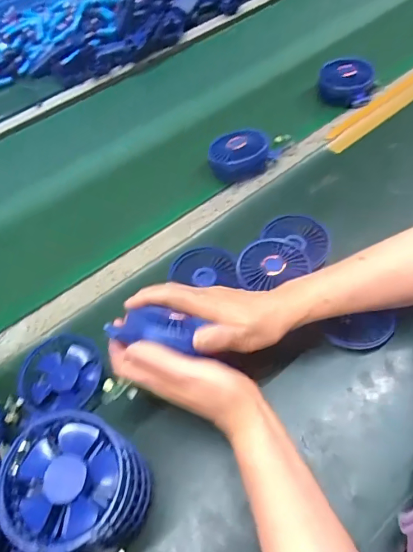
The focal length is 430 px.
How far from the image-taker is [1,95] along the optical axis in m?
0.84

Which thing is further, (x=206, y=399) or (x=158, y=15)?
(x=158, y=15)

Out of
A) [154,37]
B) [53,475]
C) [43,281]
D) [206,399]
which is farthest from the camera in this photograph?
[154,37]

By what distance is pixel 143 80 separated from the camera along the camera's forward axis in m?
0.84

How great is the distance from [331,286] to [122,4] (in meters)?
0.78

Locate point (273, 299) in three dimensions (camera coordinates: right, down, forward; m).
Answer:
(0.064, 0.022, 0.406)

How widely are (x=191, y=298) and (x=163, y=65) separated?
65.2 cm

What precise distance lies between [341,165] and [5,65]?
0.66m

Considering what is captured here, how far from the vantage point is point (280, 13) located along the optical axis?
97.4 centimetres

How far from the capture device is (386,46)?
934mm

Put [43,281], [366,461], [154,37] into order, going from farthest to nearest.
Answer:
[154,37]
[43,281]
[366,461]

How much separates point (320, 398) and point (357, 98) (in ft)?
1.67

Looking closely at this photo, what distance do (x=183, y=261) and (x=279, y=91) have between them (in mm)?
432

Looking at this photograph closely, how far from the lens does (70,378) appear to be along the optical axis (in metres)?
0.46

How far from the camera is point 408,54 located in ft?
3.11

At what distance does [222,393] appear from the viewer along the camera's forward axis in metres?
0.35

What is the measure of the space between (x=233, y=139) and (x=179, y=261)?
214 millimetres

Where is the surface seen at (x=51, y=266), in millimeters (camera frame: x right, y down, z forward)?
(-254, -15, 699)

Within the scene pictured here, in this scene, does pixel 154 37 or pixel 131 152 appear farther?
pixel 154 37

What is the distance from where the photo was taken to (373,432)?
1.374 feet

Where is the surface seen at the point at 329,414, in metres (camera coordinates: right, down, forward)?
(0.125, 0.140, 0.431)

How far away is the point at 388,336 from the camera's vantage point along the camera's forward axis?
0.47 m
